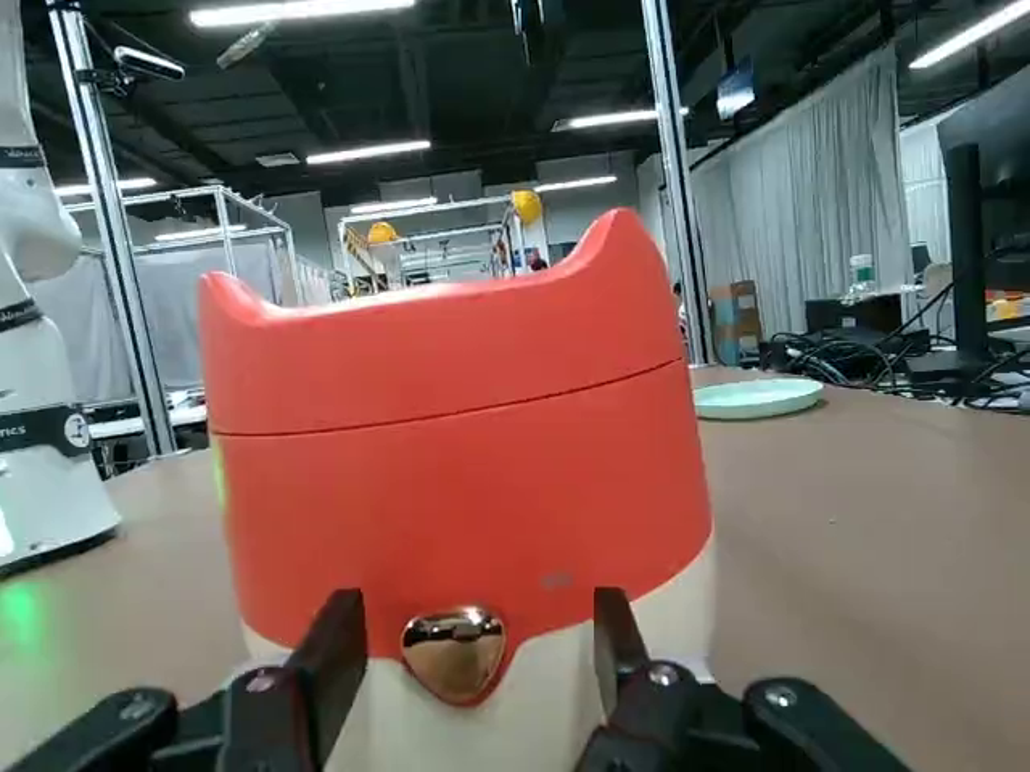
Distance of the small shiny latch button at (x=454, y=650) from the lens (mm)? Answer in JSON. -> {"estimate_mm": 155}
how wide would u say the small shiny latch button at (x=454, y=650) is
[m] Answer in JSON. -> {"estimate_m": 0.025}
